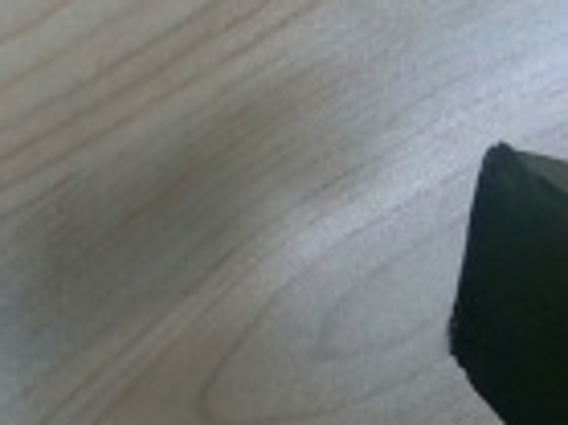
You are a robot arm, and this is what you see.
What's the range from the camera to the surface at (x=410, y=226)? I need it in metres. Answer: 0.144
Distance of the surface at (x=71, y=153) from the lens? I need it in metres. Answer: 0.131
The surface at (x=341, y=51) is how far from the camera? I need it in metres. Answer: 0.136
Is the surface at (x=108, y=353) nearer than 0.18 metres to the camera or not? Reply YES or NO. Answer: YES
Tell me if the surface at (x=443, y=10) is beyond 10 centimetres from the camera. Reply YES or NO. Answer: YES
